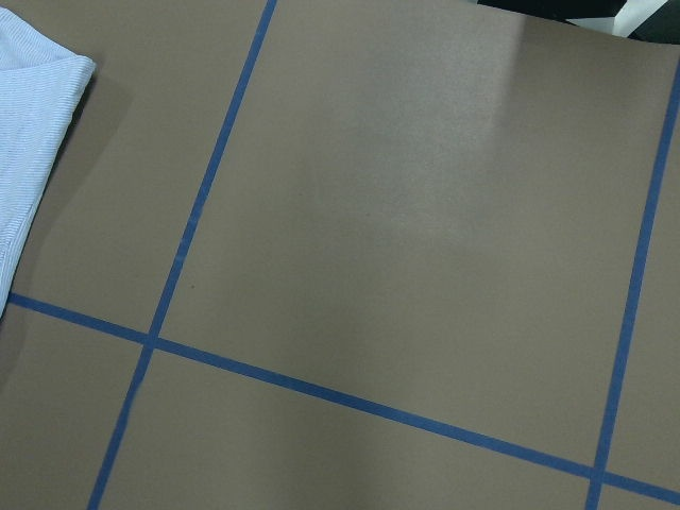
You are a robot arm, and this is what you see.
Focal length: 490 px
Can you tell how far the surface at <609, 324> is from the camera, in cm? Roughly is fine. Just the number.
43
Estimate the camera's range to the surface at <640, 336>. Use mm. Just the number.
424
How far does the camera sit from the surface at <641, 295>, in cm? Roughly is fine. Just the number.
43
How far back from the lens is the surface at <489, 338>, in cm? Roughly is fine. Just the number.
43
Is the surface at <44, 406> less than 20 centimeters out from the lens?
no
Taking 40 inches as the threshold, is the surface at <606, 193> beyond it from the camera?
no
